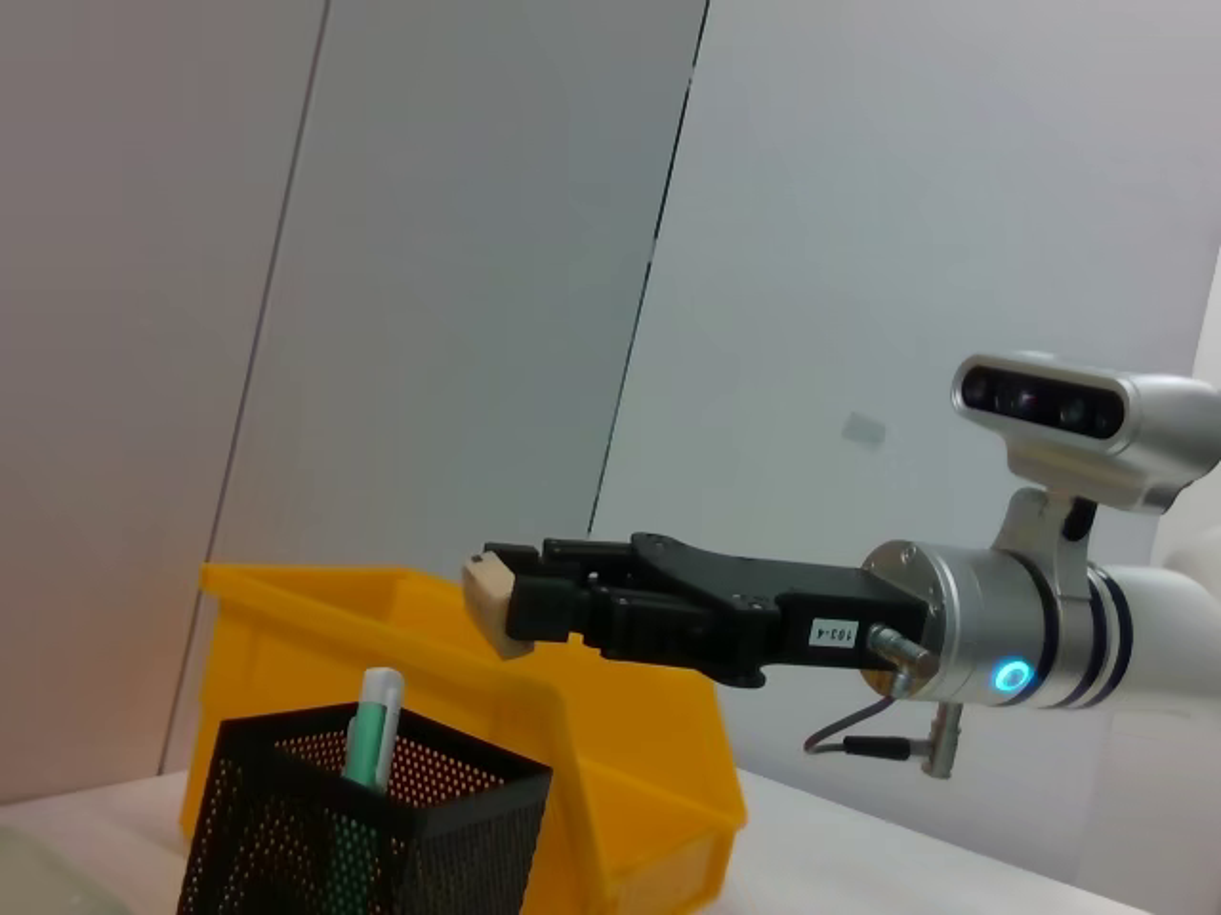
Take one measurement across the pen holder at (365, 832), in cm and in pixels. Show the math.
Physical size ~ 9.7 cm
Edges: (201, 809), (542, 809)
Size in the image = 542 - 201 = 341 px
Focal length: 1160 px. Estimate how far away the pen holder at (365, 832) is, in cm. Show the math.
Distance = focal length * physical size / size in the image = 1160 * 9.7 / 341 = 33.0 cm
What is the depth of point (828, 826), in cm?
76.7
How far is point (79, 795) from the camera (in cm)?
53.3
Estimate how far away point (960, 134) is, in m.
0.876
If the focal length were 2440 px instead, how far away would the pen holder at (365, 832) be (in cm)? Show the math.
Distance = focal length * physical size / size in the image = 2440 * 9.7 / 341 = 69.4 cm
